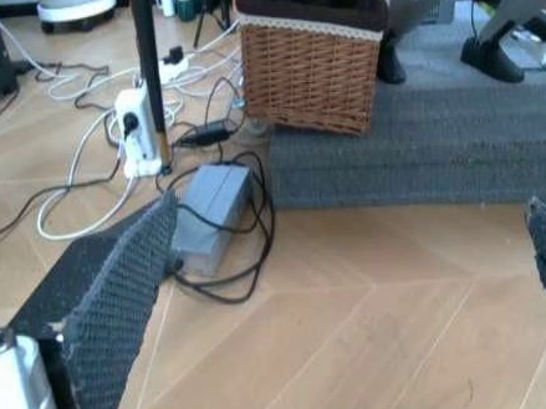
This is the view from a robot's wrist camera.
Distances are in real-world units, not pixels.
Question: How far is point (x=295, y=71) from point (x=310, y=279)?
Answer: 33.7 centimetres

Question: Guess how far point (x=310, y=279) is from the lens.
Answer: 78.8 centimetres

Question: Hey, which is nearer the camera, point (x=126, y=61) or point (x=205, y=93)?
Answer: point (x=205, y=93)

Question: Is point (x=295, y=71) in front of point (x=478, y=83), as seen from the camera? Yes or no?
Answer: yes

Question: In this picture, how far from the camera is point (x=518, y=114)?
Answer: 90.2 centimetres

